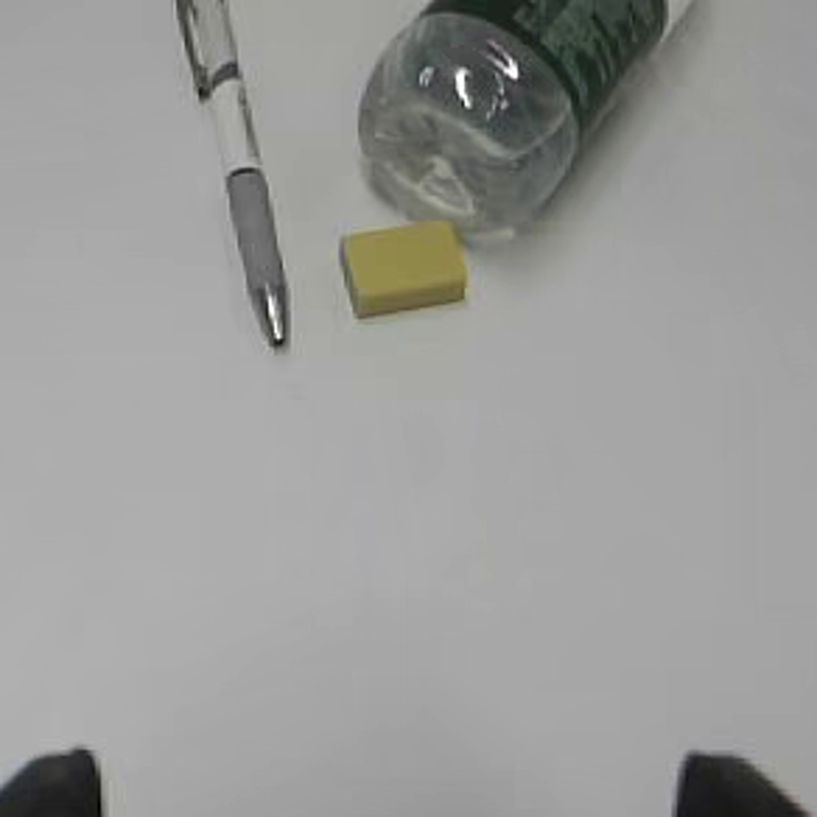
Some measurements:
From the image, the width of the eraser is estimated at 2.3 cm.
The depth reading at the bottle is 35.9 cm.
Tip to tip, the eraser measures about 3.4 cm.
